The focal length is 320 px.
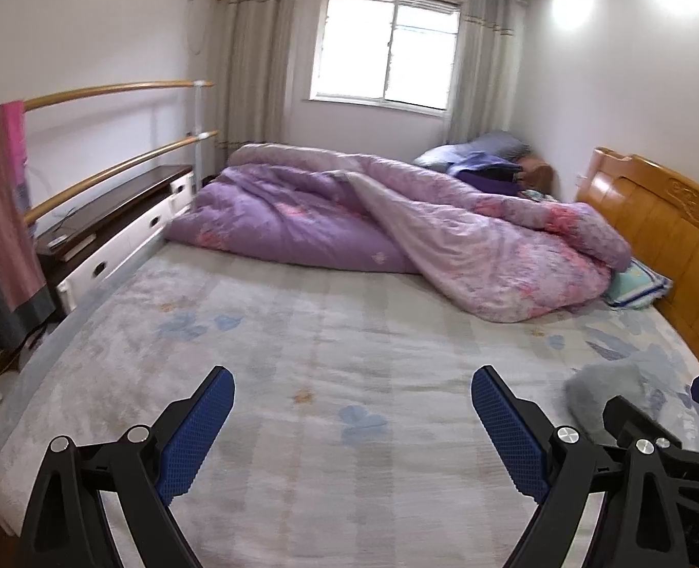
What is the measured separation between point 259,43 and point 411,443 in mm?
3451

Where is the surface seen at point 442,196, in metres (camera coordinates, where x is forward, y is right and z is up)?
(1.165, 0.364, 0.341)

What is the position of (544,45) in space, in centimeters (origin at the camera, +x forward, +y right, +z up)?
(189.8, 185.4, 227.5)

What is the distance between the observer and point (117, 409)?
39.9 cm

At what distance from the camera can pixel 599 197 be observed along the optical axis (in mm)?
1357

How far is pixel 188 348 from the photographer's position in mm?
550

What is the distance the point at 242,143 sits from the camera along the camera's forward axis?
9.586 feet

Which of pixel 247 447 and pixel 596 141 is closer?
pixel 247 447

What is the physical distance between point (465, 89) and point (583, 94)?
1.373 meters

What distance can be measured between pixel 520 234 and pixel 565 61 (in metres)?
2.229

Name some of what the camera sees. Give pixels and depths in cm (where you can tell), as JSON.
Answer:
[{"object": "pale bedsheet", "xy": [327, 341], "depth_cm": 63.9}, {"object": "pink towel", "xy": [3, 207]}, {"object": "low cabinet", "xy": [115, 228], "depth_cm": 136.7}]

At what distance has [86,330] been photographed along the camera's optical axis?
0.505 meters

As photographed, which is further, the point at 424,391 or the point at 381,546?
the point at 424,391

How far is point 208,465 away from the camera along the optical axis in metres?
0.375

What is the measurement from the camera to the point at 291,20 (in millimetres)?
2260

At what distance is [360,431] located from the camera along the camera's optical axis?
0.468 m

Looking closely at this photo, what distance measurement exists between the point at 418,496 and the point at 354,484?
9.6cm

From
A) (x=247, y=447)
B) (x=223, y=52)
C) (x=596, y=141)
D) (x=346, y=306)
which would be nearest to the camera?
(x=247, y=447)
